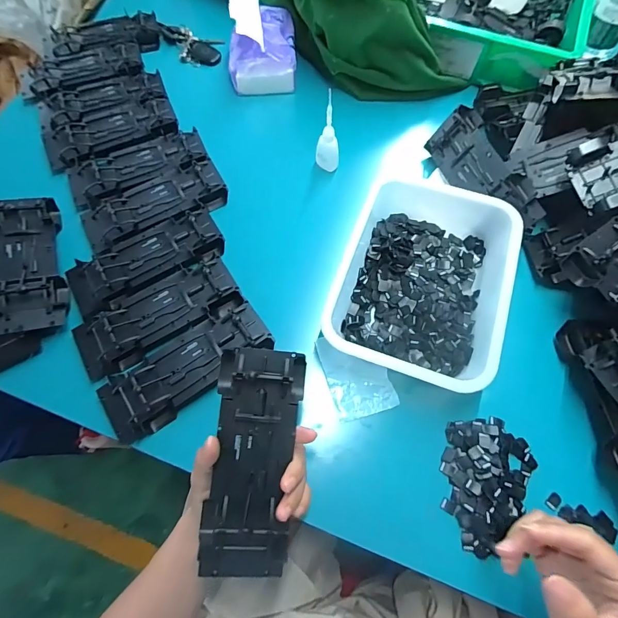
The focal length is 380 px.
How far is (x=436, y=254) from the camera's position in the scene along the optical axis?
1.626ft

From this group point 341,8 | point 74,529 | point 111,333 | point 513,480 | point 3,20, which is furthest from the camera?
point 74,529

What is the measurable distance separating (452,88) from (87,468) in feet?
4.314

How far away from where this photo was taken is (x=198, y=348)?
1.425ft

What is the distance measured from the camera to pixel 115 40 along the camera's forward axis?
63.8cm

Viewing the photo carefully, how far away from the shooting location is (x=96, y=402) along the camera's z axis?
42.2 centimetres

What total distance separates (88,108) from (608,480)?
0.823m

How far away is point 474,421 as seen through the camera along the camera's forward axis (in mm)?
415

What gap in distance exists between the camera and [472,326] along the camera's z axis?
441 mm

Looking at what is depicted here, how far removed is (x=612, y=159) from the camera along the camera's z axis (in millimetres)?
427

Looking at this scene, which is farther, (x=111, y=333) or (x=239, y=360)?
(x=111, y=333)

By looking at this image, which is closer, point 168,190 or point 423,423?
point 423,423

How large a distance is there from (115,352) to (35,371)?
9.7 cm

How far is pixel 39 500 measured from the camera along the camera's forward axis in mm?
1052

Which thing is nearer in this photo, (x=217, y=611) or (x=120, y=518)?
(x=217, y=611)

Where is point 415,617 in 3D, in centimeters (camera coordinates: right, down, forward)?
(13.6, 39.5, 48.6)

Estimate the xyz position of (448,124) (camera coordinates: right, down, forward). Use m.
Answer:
(0.192, -0.255, 0.526)

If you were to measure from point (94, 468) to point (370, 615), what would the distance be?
37.94 inches

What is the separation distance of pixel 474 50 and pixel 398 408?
55.4 cm

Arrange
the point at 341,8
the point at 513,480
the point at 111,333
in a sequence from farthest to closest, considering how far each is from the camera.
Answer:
the point at 341,8 → the point at 111,333 → the point at 513,480

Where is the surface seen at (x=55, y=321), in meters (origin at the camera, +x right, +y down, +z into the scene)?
(-0.298, 0.015, 0.447)

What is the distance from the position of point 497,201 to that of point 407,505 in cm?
36.3

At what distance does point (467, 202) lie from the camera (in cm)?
47.9
